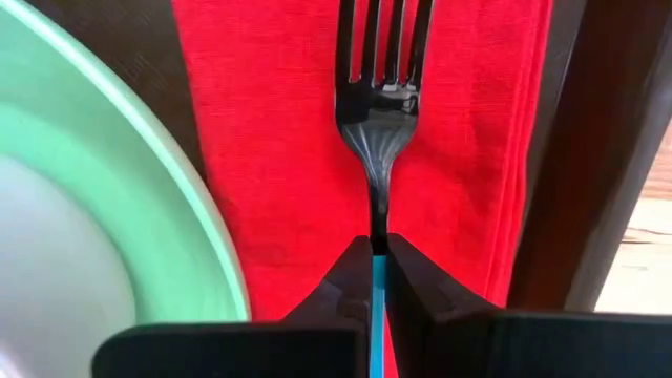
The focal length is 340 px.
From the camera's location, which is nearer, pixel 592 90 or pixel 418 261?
pixel 418 261

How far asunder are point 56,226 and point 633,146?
189mm

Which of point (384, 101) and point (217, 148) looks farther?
point (217, 148)

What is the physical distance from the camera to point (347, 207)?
0.128 metres

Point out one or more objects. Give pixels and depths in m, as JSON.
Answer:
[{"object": "fork", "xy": [380, 95], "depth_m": 0.098}, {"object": "red napkin", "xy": [272, 158], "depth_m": 0.124}]

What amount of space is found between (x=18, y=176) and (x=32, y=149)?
0.68 inches

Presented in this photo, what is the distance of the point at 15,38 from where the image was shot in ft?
0.348

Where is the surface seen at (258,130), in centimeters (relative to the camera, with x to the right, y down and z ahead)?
(-2.9, -2.1, 12.1)

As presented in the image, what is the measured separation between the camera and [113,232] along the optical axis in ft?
0.470

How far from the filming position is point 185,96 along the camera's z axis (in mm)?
127

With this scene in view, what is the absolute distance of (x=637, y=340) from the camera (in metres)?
0.034

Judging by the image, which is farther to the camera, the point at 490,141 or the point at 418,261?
the point at 490,141

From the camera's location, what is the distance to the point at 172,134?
5.23 inches

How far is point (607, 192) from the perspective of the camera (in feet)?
0.352

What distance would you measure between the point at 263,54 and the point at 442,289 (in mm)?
90

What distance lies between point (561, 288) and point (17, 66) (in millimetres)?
207

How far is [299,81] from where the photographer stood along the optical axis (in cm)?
11.2

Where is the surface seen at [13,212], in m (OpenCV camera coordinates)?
(-0.104, 0.007, 0.107)
